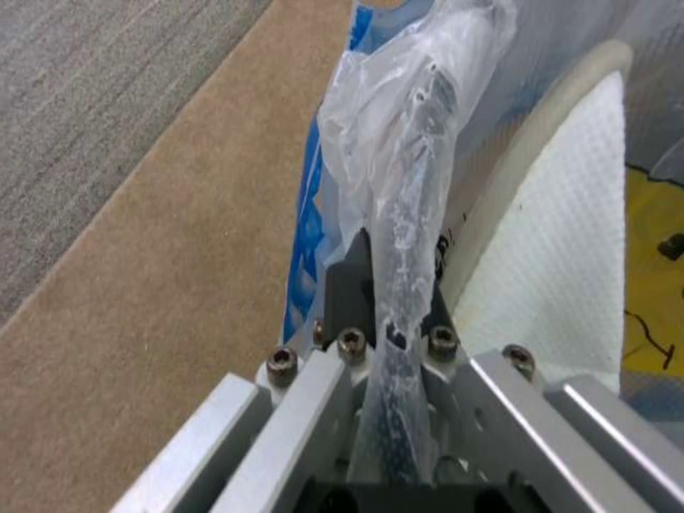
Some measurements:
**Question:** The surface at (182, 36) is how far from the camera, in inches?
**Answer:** It's roughly 22.7 inches from the lens.

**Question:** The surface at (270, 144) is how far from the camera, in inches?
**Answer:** It's roughly 20.5 inches from the lens.

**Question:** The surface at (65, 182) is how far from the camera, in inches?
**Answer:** It's roughly 17.7 inches from the lens.

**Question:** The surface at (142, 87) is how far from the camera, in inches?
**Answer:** It's roughly 20.7 inches from the lens.

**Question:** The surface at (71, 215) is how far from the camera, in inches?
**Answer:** It's roughly 17.2 inches from the lens.

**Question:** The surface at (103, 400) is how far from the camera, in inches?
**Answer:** It's roughly 14.3 inches from the lens.

